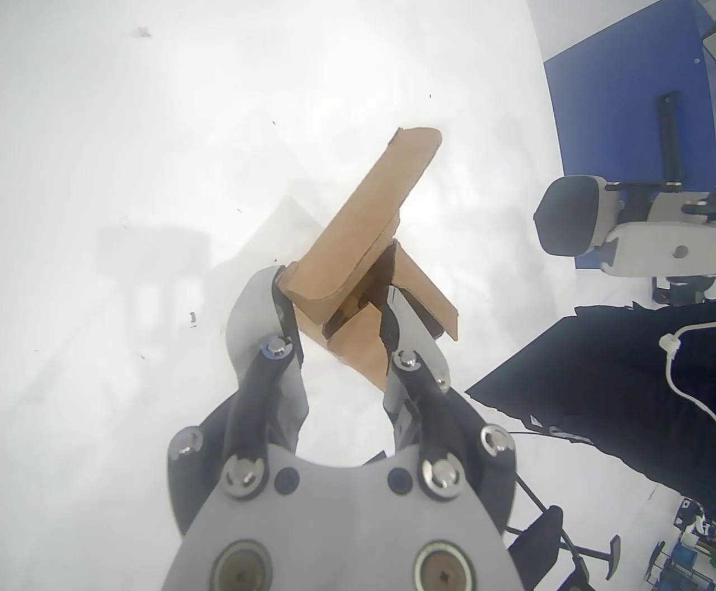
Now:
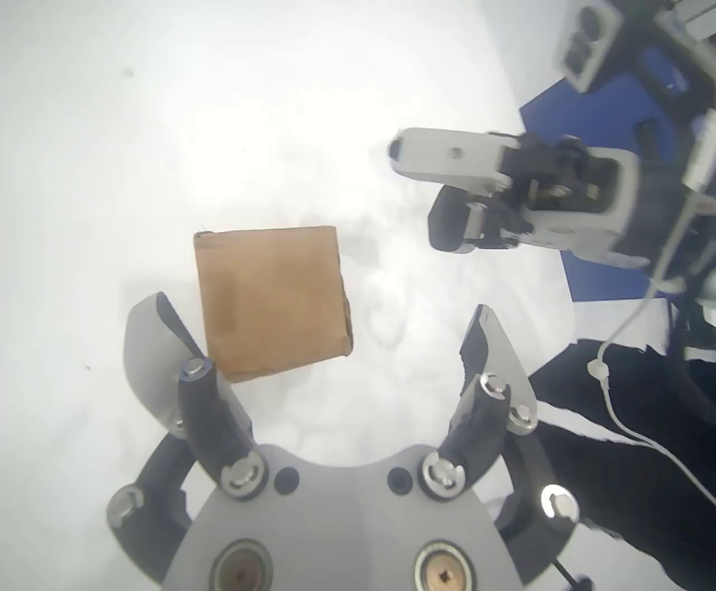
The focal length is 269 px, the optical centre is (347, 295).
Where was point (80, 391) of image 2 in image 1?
[138, 379]
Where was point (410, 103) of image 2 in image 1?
[442, 63]
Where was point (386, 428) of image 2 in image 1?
hidden
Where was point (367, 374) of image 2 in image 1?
hidden
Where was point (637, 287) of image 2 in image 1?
hidden
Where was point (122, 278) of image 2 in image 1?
[164, 268]
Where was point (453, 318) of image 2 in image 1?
[471, 291]
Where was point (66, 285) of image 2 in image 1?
[108, 278]
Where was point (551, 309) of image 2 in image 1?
[556, 279]
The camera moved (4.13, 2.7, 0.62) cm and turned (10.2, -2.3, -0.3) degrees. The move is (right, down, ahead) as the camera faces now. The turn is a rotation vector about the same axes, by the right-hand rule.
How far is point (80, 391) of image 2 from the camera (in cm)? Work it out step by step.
In image 1: (138, 379)
Lens distortion: too large to triangulate
Estimated depth ≈ 17.7 cm
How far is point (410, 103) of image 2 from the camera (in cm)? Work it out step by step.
In image 1: (442, 63)
Lens distortion: too large to triangulate
Estimated depth ≈ 30.5 cm
